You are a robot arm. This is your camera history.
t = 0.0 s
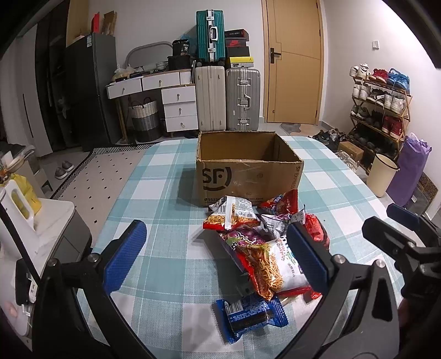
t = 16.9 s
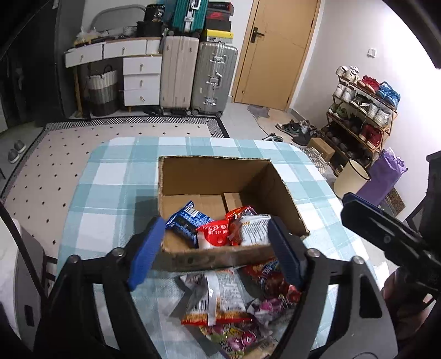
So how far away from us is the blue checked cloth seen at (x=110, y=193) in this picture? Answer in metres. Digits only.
0.35
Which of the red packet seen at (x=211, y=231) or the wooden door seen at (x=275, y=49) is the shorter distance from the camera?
red packet
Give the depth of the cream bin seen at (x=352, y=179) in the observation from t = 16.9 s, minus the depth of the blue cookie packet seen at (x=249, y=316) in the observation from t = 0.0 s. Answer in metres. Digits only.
1.01
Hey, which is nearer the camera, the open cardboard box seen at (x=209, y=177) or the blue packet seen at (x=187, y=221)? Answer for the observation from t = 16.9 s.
blue packet
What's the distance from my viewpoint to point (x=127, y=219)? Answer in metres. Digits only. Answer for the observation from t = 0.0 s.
0.37
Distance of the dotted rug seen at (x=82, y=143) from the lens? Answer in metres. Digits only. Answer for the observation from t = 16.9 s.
1.17
